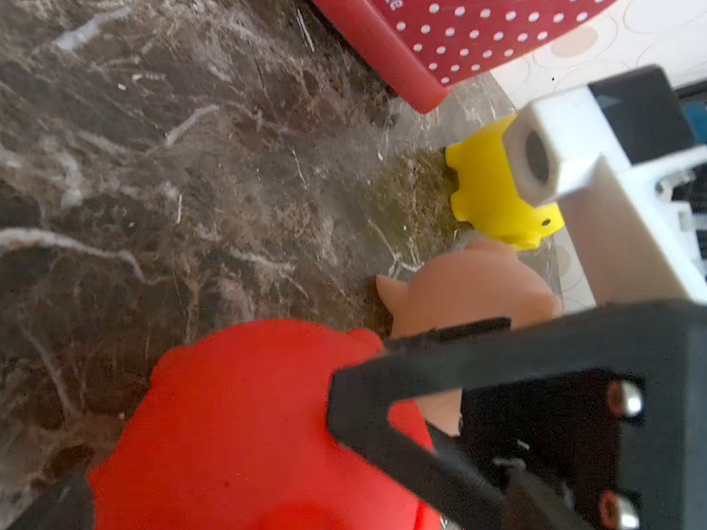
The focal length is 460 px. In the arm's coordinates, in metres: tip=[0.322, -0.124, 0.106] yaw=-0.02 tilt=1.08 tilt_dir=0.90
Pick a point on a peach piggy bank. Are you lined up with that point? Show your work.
Peach piggy bank: at (474, 283)
Spot straight below the gripper: (233, 489)
Gap right in the picture ≈ 0.189 m
Gap up in the picture ≈ 0.078 m
Picture right, in the arm's axes = (cos(yaw), sin(yaw)) = (cos(-0.02), sin(-0.02)) = (1.000, -0.020)
Picture up, in the arm's axes = (-sin(yaw), cos(yaw)) = (0.020, 1.000)
Move = gap right × picture right + gap up × picture up = 0.189 × (1.000, -0.020) + 0.078 × (0.020, 1.000) = (0.191, 0.074) m
New position = tip + move = (0.322, -0.124) + (0.191, 0.074) = (0.513, -0.050) m
Distance to move = √(0.191² + 0.074²) = 0.205 m
Lined up (within 0.02 m)? 0.205 ≥ 0.02, so no
